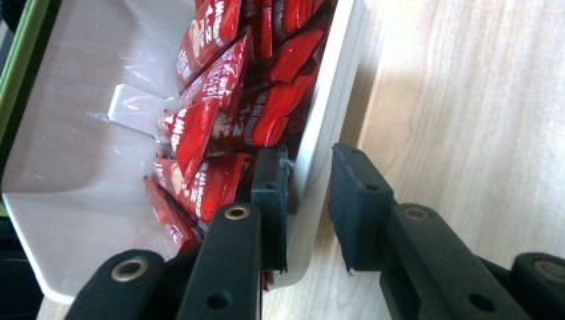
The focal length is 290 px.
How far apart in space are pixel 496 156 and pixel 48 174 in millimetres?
222

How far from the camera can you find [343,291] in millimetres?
143

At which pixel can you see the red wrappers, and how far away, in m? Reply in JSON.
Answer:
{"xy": [227, 100], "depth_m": 0.096}

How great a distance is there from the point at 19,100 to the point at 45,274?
0.357 feet

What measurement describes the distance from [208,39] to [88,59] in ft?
0.383

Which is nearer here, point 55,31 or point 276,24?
point 276,24

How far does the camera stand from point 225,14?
0.315ft

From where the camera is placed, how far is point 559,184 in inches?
3.93

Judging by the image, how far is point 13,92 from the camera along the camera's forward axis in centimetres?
14.2

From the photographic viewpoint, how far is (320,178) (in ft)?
0.323

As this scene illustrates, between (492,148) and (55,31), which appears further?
(55,31)

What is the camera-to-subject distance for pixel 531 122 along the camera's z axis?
10.8 centimetres

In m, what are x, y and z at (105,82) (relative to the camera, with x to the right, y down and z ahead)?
(-0.112, -0.050, 0.182)

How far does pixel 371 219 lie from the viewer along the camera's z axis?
0.074 metres

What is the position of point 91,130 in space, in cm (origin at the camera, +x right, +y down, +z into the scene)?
(-11.8, -1.9, 17.8)

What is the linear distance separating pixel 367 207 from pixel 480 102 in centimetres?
8.6

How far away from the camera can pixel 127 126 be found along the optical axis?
19.1 cm

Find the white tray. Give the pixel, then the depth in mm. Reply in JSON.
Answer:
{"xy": [73, 166], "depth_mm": 172}

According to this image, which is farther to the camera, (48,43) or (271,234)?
(48,43)
